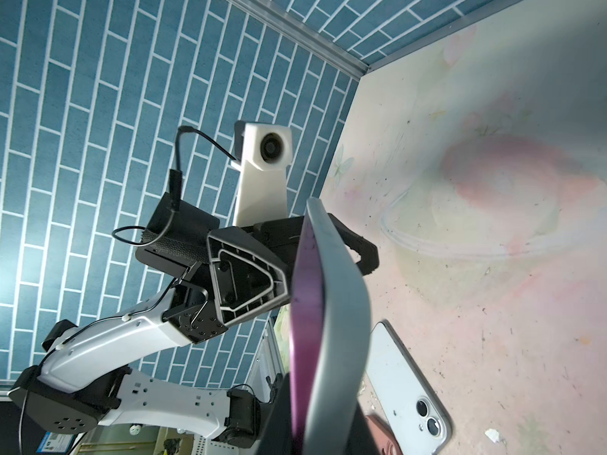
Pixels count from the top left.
Q1. So how far away from us is point (x=562, y=220) in this picture (cm)?
A1. Approx. 21.0 cm.

Q2. Compared to point (x=382, y=214), how much farther from the lens is point (x=88, y=255) (cm)?
A2. Approx. 20.9 cm.

Q3. Need depth of point (x=447, y=73) from the camera. [cm]
A3. Approx. 38.0 cm.

Q4. Tell me the distance from the viewpoint to point (x=434, y=298). [cm]
A4. Approx. 30.2 cm.

